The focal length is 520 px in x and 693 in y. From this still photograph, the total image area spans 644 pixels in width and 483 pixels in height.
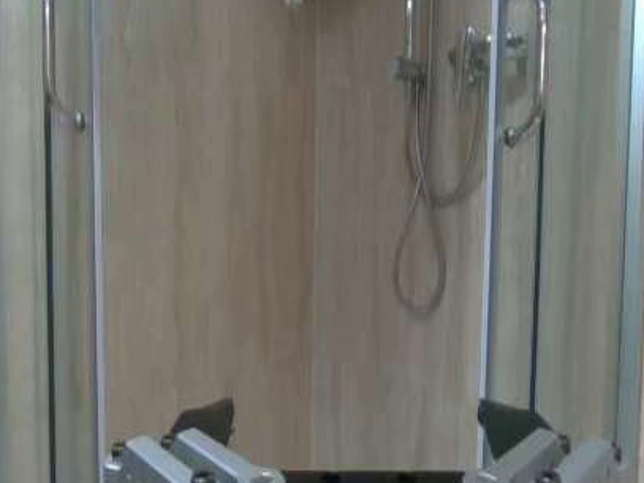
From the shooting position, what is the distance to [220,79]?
1334mm

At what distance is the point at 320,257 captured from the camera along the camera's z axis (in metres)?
1.53

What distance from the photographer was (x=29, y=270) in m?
1.04

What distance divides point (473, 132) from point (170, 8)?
74.8 centimetres

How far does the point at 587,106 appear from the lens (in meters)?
0.97

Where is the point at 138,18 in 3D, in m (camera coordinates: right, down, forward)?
(-0.417, -0.382, 1.184)

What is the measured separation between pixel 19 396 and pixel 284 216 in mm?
731

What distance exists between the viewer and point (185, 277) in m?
1.28

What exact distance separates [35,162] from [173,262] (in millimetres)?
366

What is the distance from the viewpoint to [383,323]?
4.477ft

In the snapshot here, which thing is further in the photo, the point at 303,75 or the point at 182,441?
the point at 303,75

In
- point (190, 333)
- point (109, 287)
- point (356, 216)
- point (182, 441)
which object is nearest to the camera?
point (182, 441)

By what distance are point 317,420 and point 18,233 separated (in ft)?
2.87

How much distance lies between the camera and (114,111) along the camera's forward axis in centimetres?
107.5

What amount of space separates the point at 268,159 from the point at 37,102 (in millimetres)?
585

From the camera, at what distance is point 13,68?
100.0cm

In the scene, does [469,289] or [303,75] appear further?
[303,75]

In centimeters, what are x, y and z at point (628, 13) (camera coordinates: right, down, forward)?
(55.1, -30.6, 91.2)

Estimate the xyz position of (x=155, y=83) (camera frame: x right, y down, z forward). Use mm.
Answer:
(-387, -278, 1215)

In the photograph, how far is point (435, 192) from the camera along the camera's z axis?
1.25 meters

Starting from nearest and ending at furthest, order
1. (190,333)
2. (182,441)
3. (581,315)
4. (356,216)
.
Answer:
(182,441) < (581,315) < (190,333) < (356,216)

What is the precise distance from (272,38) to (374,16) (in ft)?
0.93
